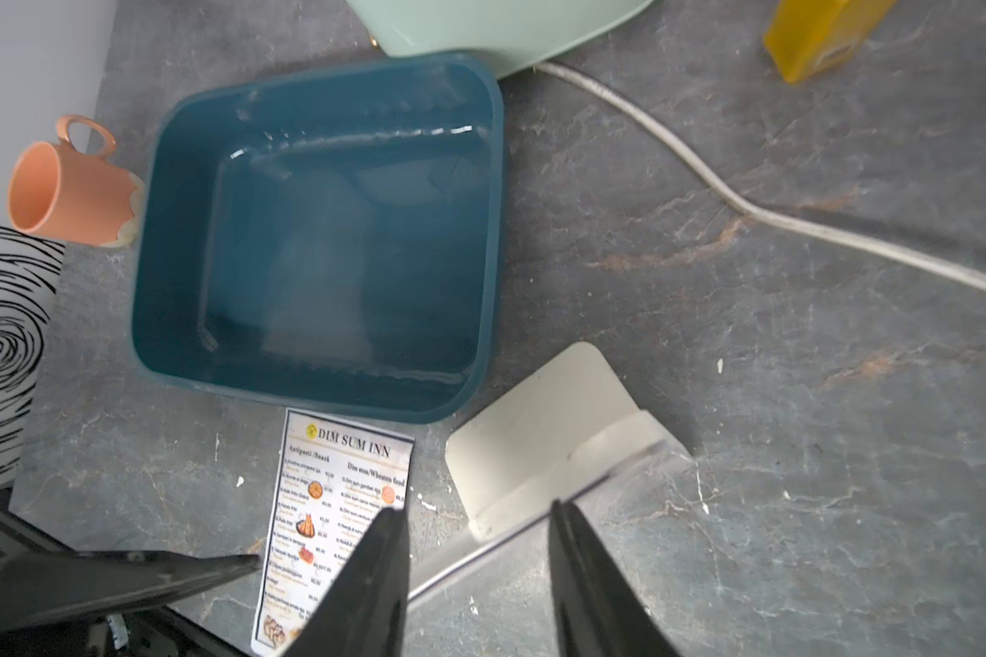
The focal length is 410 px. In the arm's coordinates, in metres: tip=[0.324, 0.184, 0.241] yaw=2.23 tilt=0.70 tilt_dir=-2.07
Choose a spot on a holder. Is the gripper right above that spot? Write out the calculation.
Holder: at (545, 439)
Spot straight below the gripper: (504, 498)
Error right in the picture ~ -0.024 m (measured in the arm's xy plane; from this camera angle, the point appears right of the landing spot)
Error up in the picture ~ -0.017 m (measured in the arm's xy plane; from this camera angle, the point appears above the landing spot)
Picture right, in the arm's axes = (cos(yaw), sin(yaw)) = (cos(2.23), sin(2.23)) = (-0.612, 0.790)
Picture up, in the arm's axes = (-sin(yaw), cos(yaw)) = (-0.790, -0.612)
Move = error right * picture right + error up * picture up = -0.024 * (-0.612, 0.790) + (-0.017) * (-0.790, -0.612) = (0.028, -0.009) m
Target = tip + move = (0.324, 0.184) + (0.028, -0.009) = (0.352, 0.175) m
Length of the move = sqrt(0.028**2 + (-0.009)**2) = 0.029 m
Lined up (within 0.02 m)? 0.029 >= 0.02, so no
